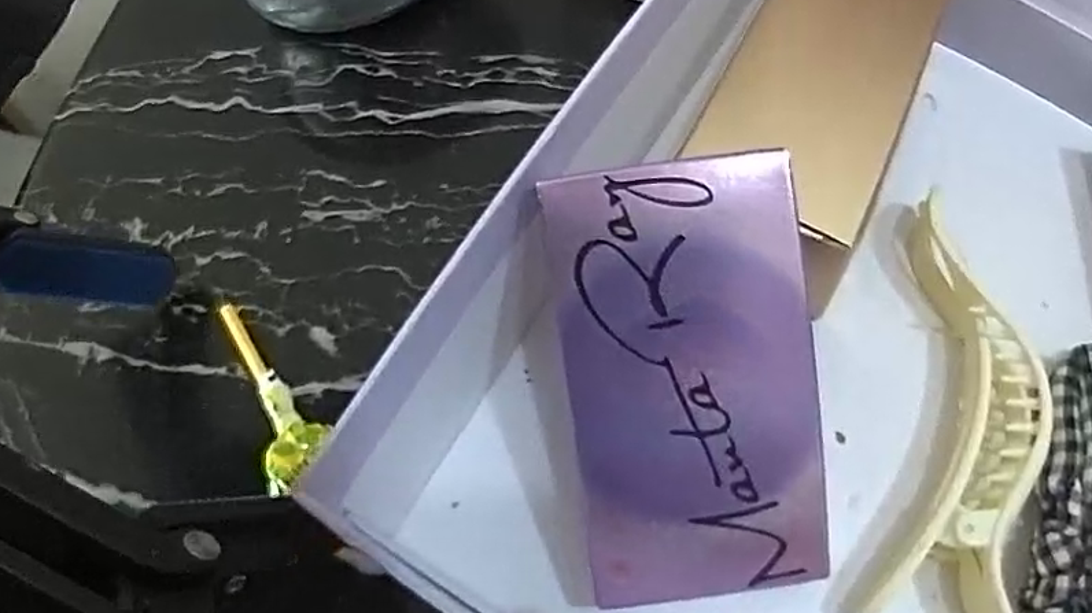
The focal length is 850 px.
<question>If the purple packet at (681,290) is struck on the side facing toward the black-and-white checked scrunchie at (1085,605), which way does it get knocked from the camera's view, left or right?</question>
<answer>Left</answer>
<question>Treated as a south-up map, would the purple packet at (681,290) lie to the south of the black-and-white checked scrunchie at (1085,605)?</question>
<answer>Yes</answer>
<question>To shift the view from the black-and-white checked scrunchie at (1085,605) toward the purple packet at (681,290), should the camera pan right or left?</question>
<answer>Left</answer>
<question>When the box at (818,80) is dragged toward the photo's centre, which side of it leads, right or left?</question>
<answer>Left</answer>
